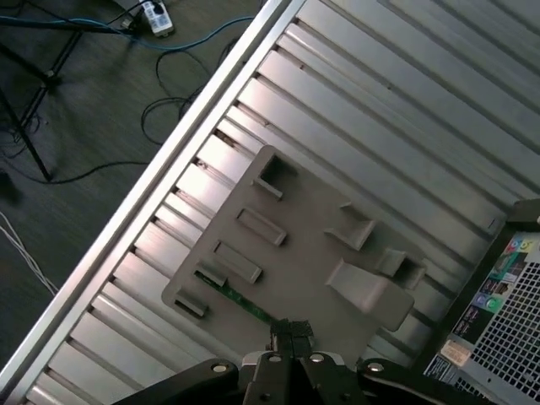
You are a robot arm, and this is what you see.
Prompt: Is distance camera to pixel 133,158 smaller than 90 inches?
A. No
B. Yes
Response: B.

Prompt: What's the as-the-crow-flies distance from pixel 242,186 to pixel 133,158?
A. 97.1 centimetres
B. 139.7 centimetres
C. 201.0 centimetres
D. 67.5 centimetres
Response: A.

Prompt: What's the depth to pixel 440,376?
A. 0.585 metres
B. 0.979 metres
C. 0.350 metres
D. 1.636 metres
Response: C.

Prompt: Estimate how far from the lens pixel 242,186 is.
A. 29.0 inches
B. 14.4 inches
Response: B.

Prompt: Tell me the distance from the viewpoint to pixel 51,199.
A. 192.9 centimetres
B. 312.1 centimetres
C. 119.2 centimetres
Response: C.

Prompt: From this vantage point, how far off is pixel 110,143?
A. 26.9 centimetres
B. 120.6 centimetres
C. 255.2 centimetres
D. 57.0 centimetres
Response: B.

